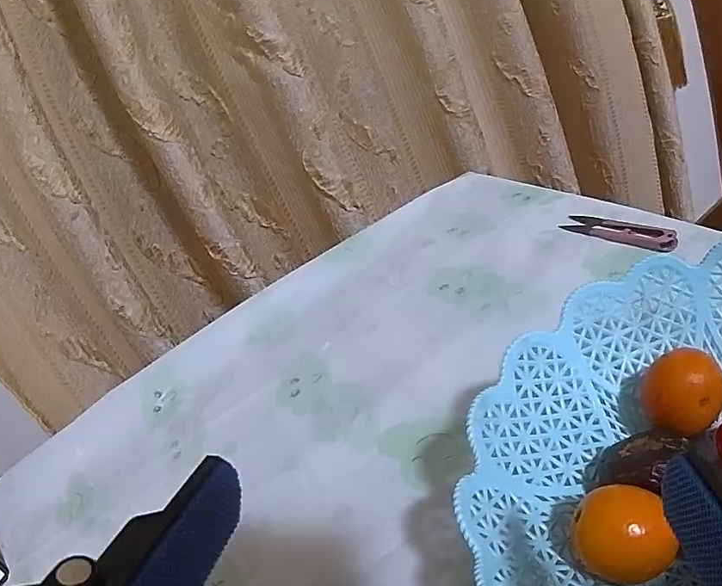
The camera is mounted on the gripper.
what is distance of point (286, 143) to the camera
A rough figure will do.

26 inches.

Point (350, 62) — depth? A rough figure will do.

29 inches.

What's the camera depth reading for point (484, 422)? A rough figure will do.

8 inches.

Tell me how far into the scene point (138, 138) sits, measured from the camera. A rough figure will do.

23 inches.

Let me check the distance from point (138, 138) to point (257, 363). A rough figure will do.

13 inches.

From this vantage point, how far off is point (257, 363)? A rough figure will do.

17 inches.

